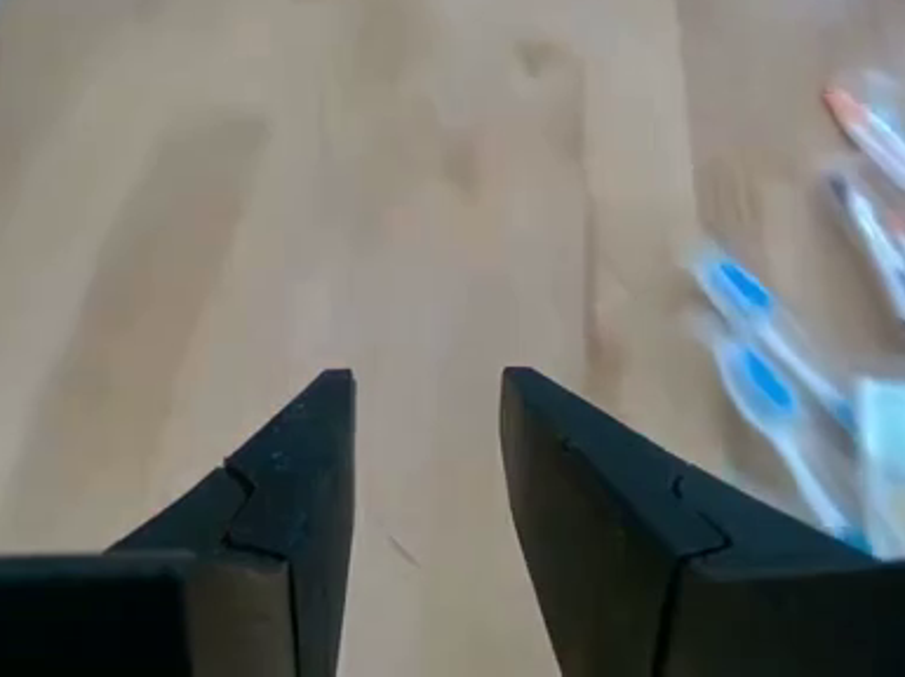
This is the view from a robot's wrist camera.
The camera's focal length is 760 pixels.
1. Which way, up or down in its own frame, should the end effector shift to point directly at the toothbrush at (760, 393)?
It's down.
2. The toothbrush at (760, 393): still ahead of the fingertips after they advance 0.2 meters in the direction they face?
Nope.
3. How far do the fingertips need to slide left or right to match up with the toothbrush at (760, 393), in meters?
Estimate: 0.124 meters right.
